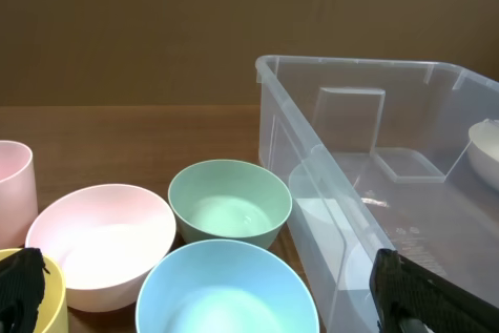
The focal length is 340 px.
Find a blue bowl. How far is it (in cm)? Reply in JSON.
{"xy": [222, 289], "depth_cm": 27.8}
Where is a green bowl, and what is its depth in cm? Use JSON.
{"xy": [228, 196], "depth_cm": 38.7}
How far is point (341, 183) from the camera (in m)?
0.205
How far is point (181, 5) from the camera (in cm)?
53.6
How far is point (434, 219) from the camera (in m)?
0.381
